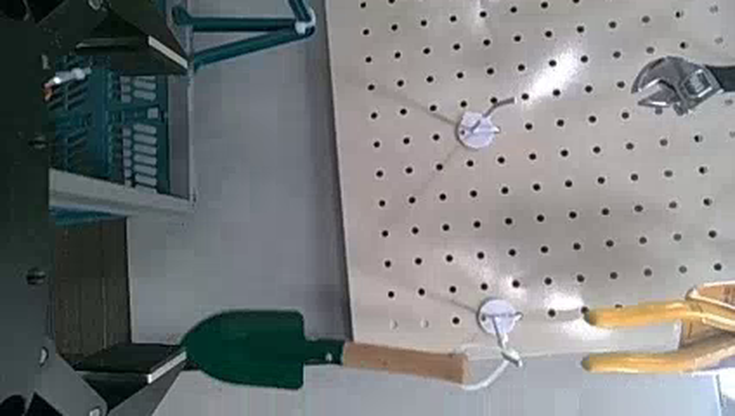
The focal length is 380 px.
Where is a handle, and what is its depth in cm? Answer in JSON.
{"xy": [444, 368], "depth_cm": 25.9}
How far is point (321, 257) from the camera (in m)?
0.396
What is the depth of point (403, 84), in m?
0.368
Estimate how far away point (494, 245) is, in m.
0.349
